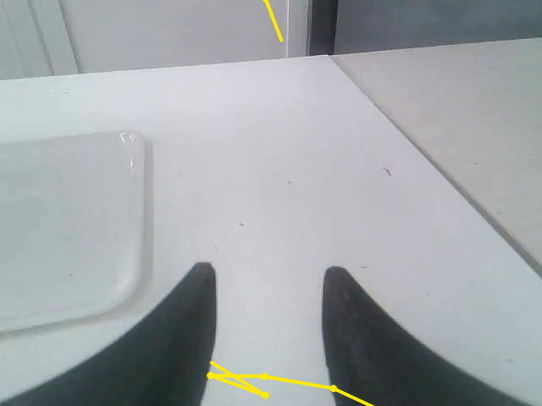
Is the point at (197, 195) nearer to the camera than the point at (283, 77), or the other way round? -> The point at (197, 195).
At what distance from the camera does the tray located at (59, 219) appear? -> Approx. 0.376 meters.
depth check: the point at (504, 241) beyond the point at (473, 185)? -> No.
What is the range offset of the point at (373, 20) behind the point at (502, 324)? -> Approx. 0.580 meters.
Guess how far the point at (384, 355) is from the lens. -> Approx. 0.075 meters.
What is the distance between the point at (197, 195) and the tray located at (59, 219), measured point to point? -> Approx. 0.123 meters.
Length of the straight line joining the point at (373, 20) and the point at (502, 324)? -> Approx. 0.720 meters.
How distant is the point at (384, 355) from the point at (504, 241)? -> Approx. 0.306 meters.
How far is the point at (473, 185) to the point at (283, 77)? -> Approx. 0.362 meters.
